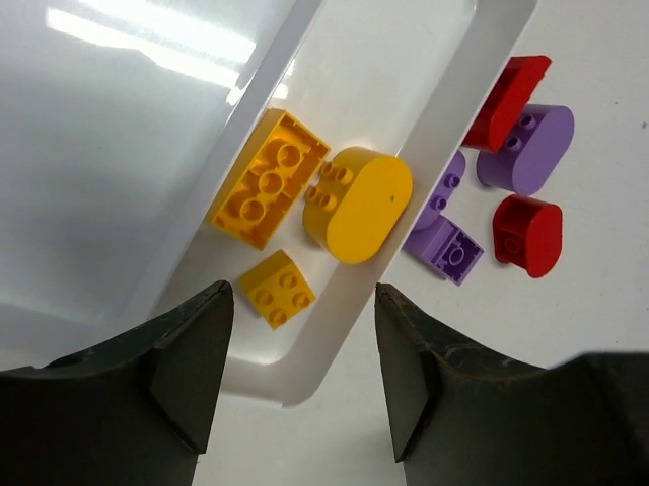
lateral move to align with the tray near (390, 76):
5 cm to the right.
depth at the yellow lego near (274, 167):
20 cm.
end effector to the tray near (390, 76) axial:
14 cm.
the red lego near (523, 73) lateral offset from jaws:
13 cm to the right.
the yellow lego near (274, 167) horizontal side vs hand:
Left.
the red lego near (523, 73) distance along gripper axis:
14 cm.
